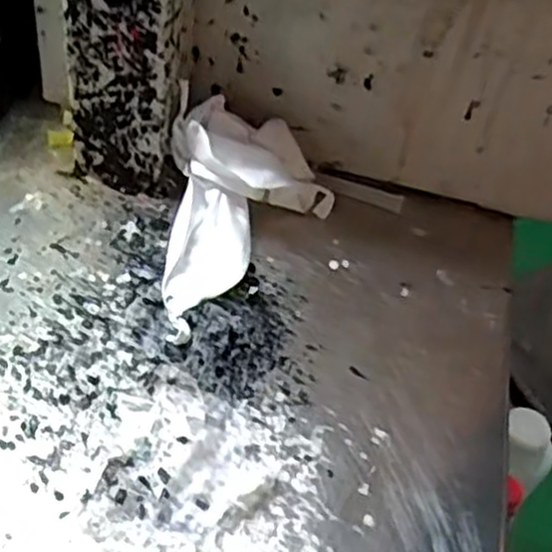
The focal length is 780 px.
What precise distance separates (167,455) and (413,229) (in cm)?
15.9

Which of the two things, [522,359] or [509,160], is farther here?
[522,359]

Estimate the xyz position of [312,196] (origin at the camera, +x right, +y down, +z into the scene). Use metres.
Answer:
(0.015, -0.034, 0.334)

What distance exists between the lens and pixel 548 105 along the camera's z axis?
31.2 centimetres

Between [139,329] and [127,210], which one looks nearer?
[139,329]

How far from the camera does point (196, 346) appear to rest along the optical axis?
0.279 metres

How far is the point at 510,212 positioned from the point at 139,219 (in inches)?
6.54

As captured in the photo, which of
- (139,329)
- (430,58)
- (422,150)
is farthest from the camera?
(422,150)

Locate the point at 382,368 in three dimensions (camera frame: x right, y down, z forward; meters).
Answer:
(0.039, 0.034, 0.290)

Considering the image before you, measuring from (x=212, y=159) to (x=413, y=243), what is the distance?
95 mm

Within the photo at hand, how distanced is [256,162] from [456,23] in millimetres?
91

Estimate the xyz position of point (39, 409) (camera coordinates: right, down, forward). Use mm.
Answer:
(-80, 45, 258)

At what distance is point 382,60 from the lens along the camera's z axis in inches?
12.32

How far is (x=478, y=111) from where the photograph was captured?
321 millimetres

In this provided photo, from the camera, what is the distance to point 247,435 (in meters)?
0.263

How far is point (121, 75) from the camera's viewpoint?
0.295 metres

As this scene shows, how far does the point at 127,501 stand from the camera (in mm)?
237

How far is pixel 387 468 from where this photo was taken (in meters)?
0.264

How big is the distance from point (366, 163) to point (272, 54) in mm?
65

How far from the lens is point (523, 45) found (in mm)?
297

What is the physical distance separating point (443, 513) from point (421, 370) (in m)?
0.056

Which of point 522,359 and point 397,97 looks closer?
point 397,97

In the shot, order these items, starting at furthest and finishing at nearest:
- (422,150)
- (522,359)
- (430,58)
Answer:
(522,359) → (422,150) → (430,58)
